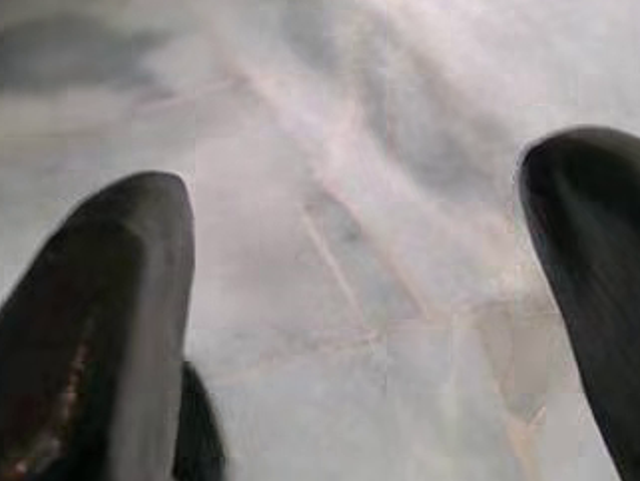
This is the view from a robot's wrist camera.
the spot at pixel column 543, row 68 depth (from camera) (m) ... 0.679
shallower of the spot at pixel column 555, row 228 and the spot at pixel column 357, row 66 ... spot at pixel column 555, row 228
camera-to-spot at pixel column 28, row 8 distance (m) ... 0.762
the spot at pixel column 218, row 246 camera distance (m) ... 0.659
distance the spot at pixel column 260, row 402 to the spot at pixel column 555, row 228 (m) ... 0.568
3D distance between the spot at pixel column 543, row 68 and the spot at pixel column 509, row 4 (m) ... 0.062
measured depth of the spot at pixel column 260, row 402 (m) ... 0.645
